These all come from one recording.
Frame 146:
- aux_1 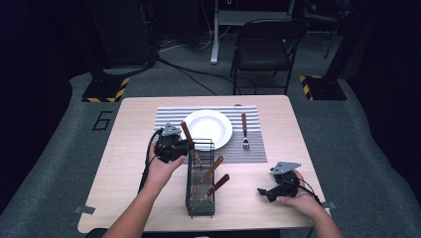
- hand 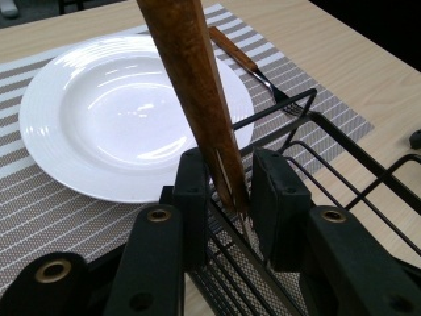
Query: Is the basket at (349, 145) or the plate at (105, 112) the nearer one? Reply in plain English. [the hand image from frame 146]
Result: It looks like the basket is nearer.
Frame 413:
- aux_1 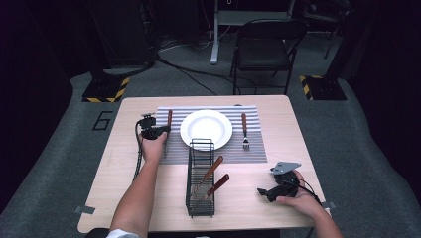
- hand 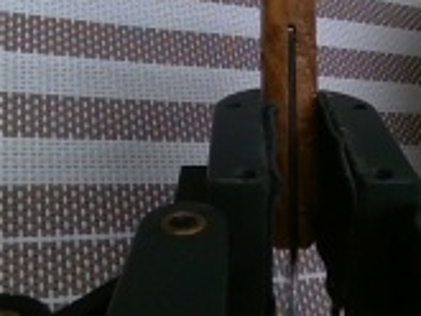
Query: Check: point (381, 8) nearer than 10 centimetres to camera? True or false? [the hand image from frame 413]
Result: false
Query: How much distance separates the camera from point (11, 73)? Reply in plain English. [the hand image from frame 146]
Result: The camera is 30.9 centimetres from point (11, 73).
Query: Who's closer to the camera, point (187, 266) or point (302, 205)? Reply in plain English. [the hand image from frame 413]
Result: Point (187, 266) is nearer.
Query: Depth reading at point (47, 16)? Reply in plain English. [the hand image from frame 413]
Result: Around 14.1 centimetres.
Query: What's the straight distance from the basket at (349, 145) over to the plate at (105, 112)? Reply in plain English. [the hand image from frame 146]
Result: About 22.7 centimetres, straight-line.
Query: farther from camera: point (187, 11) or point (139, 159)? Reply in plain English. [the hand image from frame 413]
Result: Point (187, 11) is further away.
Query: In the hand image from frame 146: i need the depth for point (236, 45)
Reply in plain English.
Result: Estimated at 37.6 centimetres.
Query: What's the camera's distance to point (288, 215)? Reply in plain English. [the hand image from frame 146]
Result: It's 7.6 centimetres away.
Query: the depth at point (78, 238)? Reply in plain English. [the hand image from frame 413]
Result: Point (78, 238) sits about 12.2 centimetres away.
